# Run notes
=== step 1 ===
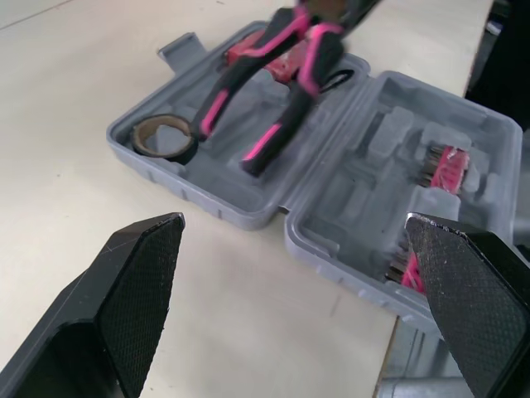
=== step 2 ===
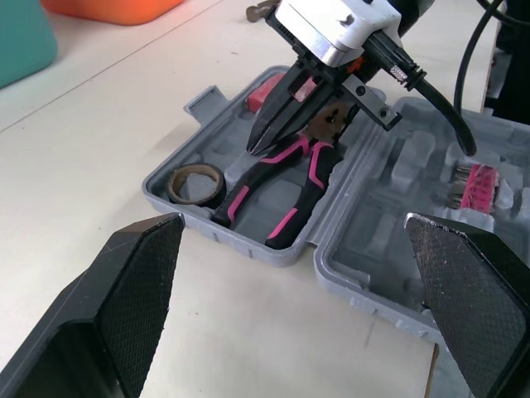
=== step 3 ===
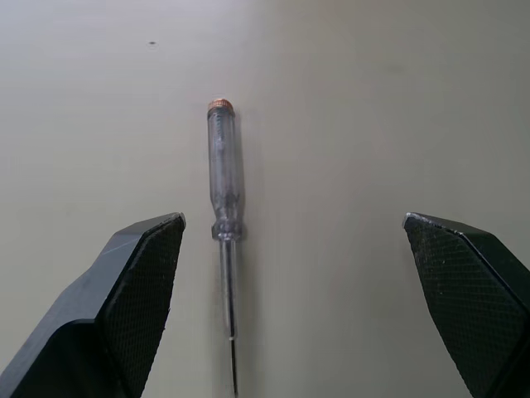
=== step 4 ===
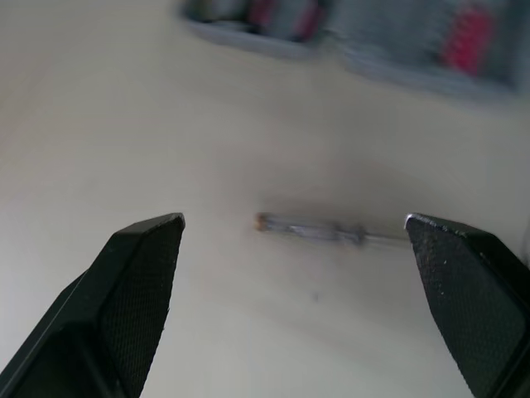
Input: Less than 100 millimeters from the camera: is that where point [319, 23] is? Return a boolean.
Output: false
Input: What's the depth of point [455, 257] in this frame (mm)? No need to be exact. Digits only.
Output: 76
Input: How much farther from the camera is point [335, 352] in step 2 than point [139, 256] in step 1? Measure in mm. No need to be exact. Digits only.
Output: 95
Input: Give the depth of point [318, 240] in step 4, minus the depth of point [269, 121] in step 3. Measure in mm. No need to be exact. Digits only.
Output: 45
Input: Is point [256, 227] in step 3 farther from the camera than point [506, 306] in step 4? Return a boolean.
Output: true
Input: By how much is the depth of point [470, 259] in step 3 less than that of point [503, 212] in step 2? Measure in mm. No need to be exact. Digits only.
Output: 139
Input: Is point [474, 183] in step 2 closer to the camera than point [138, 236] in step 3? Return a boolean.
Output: false
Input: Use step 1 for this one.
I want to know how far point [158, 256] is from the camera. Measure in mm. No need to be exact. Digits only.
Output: 81
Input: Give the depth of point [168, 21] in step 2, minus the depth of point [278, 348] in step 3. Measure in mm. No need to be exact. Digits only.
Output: 351
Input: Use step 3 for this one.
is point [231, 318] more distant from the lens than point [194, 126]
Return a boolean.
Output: false
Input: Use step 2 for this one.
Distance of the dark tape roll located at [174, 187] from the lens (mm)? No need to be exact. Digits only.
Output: 234
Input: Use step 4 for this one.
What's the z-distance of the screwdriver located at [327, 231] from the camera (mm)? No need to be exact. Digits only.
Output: 207
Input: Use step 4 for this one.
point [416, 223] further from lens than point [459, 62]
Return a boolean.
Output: false
